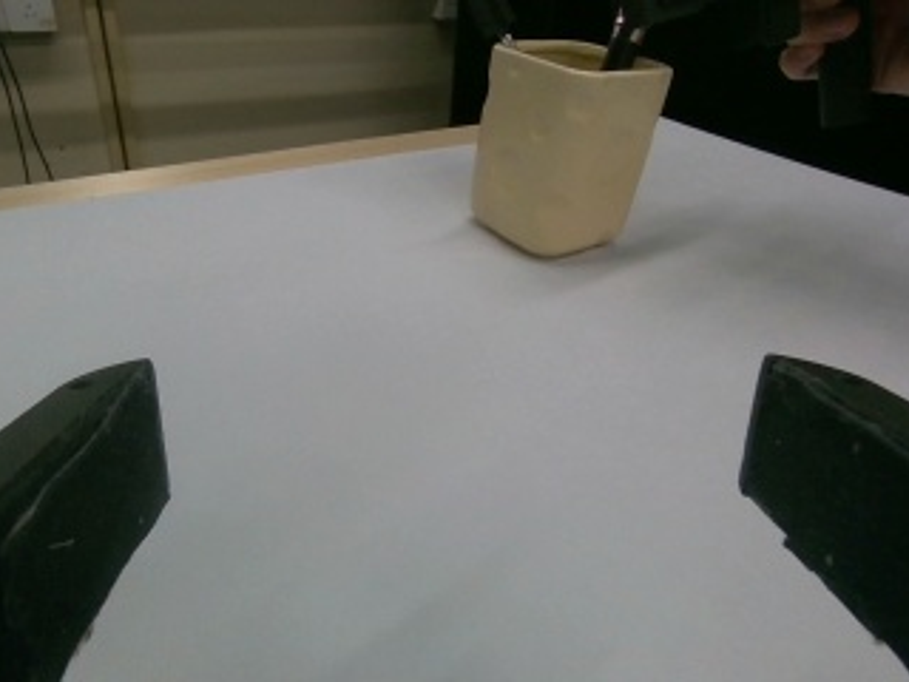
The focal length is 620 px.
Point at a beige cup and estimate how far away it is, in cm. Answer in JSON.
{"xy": [569, 112], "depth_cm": 32.2}
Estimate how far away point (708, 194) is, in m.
0.50
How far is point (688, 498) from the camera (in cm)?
22.8
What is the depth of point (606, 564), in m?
0.20
